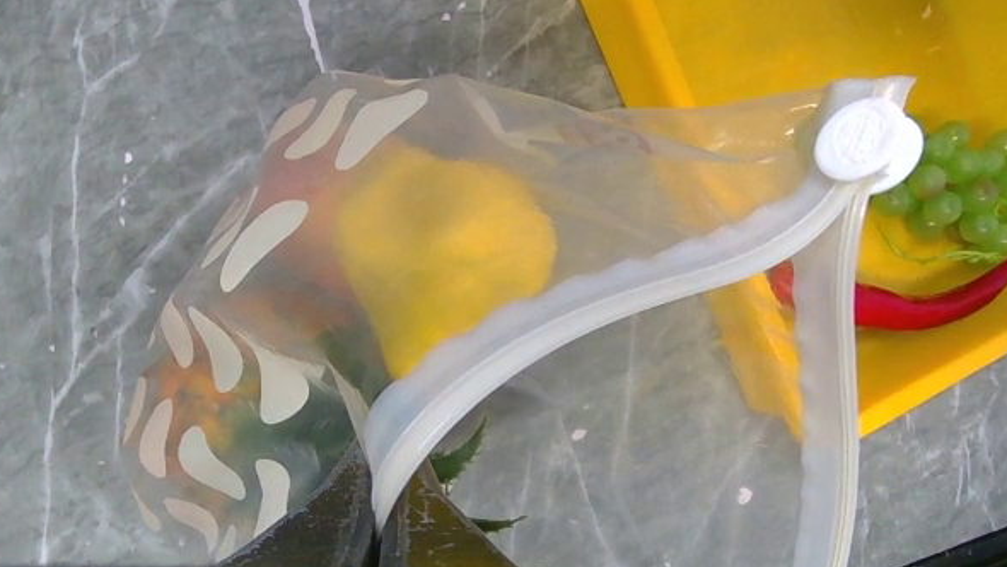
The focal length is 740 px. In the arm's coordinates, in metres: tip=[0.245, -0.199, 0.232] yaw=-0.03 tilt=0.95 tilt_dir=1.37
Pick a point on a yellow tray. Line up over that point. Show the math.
Yellow tray: pixel (729, 19)
Spot straight below the gripper: (305, 409)
Error right in the picture ~ 0.228 m
Error up in the picture ~ 0.219 m
Picture right, in the arm's axes = (cos(yaw), sin(yaw)) = (cos(-0.03), sin(-0.03)) = (1.000, -0.030)
Picture up, in the arm's axes = (-sin(yaw), cos(yaw)) = (0.030, 1.000)
Move = error right * picture right + error up * picture up = 0.228 * (1.000, -0.030) + 0.219 * (0.030, 1.000) = (0.235, 0.212) m
New position = tip + move = (0.245, -0.199) + (0.235, 0.212) = (0.480, 0.013) m
Length of the move = sqrt(0.235**2 + 0.212**2) = 0.316 m
Lined up already (within 0.02 m)? 0.316 >= 0.02, so no
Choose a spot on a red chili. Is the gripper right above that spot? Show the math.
Red chili: pixel (900, 313)
Spot straight below the gripper: (305, 409)
Error right in the picture ~ 0.314 m
Error up in the picture ~ 0.055 m
Picture right, in the arm's axes = (cos(yaw), sin(yaw)) = (cos(-0.03), sin(-0.03)) = (1.000, -0.030)
Picture up, in the arm's axes = (-sin(yaw), cos(yaw)) = (0.030, 1.000)
Move = error right * picture right + error up * picture up = 0.314 * (1.000, -0.030) + 0.055 * (0.030, 1.000) = (0.316, 0.046) m
New position = tip + move = (0.245, -0.199) + (0.316, 0.046) = (0.561, -0.153) m
Length of the move = sqrt(0.316**2 + 0.046**2) = 0.319 m
Lined up (within 0.02 m)? 0.319 >= 0.02, so no
